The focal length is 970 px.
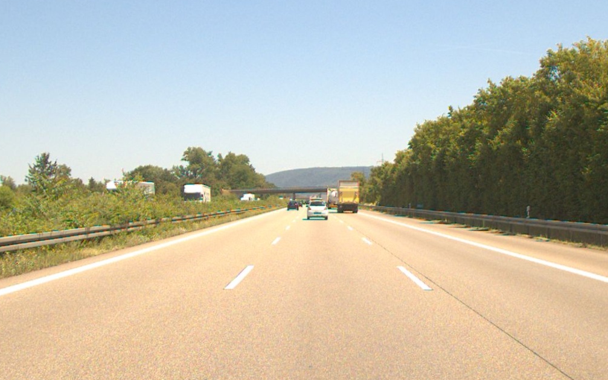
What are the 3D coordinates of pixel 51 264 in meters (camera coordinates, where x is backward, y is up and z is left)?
(-22.39, -1.62, 5.74)

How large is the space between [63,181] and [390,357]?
2166 cm

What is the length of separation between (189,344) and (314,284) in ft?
25.1

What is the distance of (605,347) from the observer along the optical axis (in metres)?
10.1

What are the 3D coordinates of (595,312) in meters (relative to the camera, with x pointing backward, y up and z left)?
(-13.40, -1.62, -4.05)

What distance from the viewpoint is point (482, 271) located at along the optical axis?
20840mm

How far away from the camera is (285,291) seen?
654 inches

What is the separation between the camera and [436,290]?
16.8m

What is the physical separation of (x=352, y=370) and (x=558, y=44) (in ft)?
153

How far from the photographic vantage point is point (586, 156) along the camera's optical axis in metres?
44.5

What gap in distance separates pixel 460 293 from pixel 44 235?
1157 cm

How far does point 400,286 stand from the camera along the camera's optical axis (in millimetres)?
17414

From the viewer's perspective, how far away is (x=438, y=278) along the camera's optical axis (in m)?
19.4

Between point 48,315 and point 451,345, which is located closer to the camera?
point 451,345

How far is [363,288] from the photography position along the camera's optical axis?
672 inches

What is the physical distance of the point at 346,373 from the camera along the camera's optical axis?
8.73m

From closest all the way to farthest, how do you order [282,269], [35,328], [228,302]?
[35,328] < [228,302] < [282,269]

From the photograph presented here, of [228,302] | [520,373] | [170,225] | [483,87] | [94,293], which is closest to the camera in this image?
[520,373]

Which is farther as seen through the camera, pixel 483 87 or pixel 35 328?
pixel 483 87

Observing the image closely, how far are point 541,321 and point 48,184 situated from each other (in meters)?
19.8

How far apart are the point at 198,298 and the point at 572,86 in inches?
1437

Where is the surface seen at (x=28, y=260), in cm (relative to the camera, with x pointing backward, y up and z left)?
(-2082, -143, 583)

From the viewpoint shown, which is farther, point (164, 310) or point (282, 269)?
point (282, 269)
